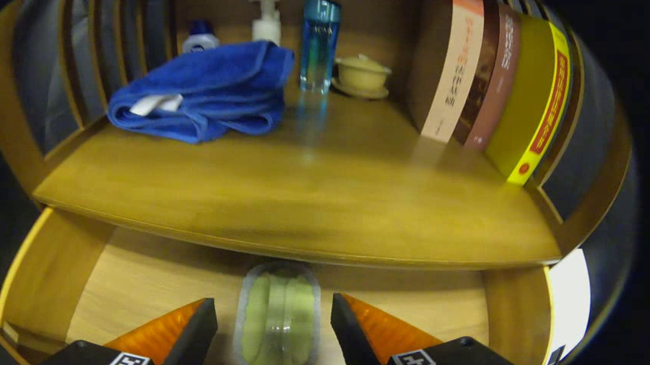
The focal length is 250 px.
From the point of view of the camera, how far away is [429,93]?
0.277m

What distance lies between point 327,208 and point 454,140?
247mm

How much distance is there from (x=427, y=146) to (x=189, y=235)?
0.263m

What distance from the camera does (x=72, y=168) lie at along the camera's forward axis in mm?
150

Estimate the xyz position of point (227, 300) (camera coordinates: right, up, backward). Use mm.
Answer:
(-93, -137, -212)

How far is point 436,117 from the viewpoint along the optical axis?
274 mm

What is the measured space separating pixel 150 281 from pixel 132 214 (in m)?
0.135

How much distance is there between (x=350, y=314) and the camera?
115 mm

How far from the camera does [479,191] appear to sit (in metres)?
0.221

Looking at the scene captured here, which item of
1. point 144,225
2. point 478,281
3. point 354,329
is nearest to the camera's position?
point 354,329

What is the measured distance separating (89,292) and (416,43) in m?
0.634

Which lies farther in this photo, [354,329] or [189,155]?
[189,155]

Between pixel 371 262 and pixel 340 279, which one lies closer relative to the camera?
pixel 371 262

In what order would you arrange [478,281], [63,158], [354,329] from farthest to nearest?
1. [478,281]
2. [63,158]
3. [354,329]

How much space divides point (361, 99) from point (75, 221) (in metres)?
0.425

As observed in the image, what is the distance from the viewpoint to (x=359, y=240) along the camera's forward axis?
149 mm

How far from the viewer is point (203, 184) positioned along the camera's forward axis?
0.165 meters

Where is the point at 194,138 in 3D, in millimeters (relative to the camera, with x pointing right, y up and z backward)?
(-115, 48, -200)

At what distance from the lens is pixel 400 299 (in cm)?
24.2

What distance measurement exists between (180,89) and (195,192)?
12.3cm

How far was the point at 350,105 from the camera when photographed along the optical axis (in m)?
0.339

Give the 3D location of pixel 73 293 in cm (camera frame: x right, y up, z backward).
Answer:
(-27.3, -13.9, -14.1)
